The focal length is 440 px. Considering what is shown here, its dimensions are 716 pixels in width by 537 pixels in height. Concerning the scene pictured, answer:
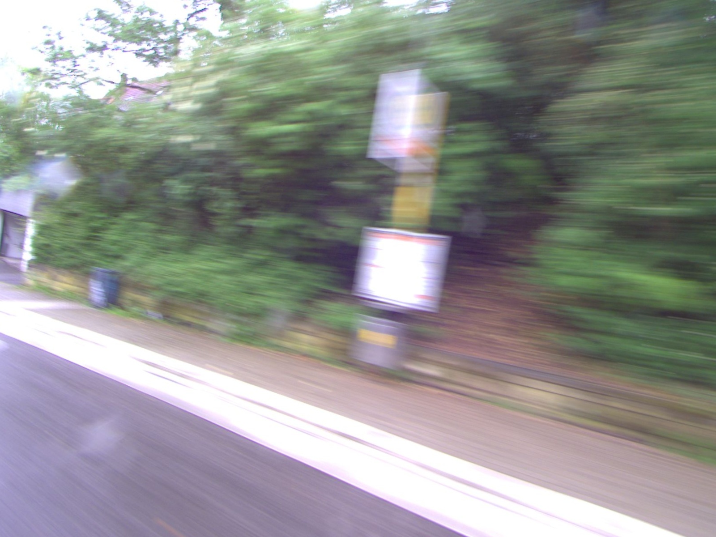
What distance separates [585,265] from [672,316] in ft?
4.22

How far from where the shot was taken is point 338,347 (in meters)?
6.22

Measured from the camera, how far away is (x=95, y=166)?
11137mm

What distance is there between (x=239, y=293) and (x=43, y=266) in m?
7.49

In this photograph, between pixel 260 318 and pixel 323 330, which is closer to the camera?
pixel 323 330

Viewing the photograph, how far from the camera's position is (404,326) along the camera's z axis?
6.17 metres

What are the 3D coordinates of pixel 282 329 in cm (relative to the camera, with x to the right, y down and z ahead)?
(-116, 91, 686)

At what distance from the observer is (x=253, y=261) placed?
7.92m

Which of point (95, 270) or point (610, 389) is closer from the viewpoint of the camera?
point (610, 389)

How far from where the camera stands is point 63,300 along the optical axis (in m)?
9.60

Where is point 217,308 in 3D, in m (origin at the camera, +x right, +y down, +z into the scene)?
(-2.40, 0.67, 7.67)

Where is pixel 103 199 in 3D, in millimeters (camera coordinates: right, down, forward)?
(-5780, -1511, 10403)

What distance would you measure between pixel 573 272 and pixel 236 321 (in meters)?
5.13

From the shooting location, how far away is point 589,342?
4867 millimetres

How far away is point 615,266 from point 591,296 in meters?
0.44

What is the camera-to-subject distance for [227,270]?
8.10 m

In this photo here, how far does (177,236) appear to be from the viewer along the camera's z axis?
9167mm

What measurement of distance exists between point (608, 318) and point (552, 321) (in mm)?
1073

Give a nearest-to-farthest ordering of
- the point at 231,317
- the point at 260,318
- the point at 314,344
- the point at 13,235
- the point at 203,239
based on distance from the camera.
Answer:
1. the point at 314,344
2. the point at 260,318
3. the point at 231,317
4. the point at 203,239
5. the point at 13,235

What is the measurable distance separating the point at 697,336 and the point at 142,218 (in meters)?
9.96

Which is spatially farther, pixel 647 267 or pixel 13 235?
pixel 13 235

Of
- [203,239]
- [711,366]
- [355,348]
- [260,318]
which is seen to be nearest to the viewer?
[711,366]

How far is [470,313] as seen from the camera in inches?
247
